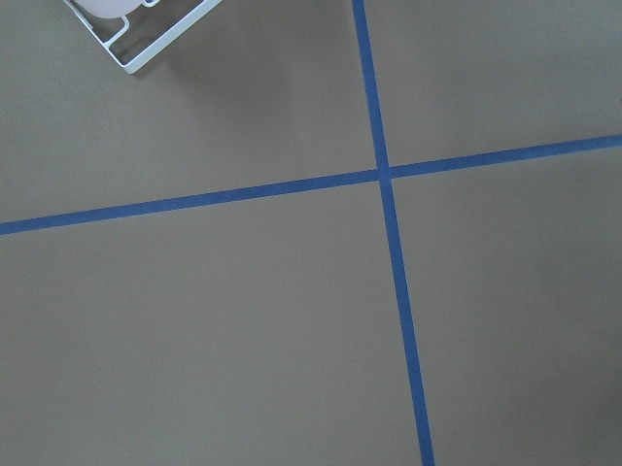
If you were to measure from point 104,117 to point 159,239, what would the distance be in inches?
4.64

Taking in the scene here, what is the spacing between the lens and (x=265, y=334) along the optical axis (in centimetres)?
37.6

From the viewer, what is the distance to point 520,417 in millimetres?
363

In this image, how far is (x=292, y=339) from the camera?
375mm

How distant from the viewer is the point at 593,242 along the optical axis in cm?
36.8

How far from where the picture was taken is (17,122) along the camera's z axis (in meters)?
0.397

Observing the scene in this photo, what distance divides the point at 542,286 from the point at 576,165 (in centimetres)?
10.5

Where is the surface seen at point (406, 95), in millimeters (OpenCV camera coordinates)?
(80, -119, 382)

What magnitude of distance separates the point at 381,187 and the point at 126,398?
0.277m

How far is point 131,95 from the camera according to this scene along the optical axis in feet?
1.292

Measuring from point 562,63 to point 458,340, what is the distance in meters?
0.248

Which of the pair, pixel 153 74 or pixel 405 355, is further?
pixel 153 74

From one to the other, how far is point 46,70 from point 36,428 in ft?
1.019

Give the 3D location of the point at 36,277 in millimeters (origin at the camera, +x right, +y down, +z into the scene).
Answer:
(-236, 36, 387)

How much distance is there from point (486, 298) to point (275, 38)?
28.3 centimetres

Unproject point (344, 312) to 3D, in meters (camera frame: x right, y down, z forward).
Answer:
(0.027, 0.063, 0.374)

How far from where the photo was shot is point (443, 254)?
1.225ft

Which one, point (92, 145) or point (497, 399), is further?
point (92, 145)

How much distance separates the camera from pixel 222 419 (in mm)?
373

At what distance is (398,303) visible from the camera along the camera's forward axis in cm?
37.2
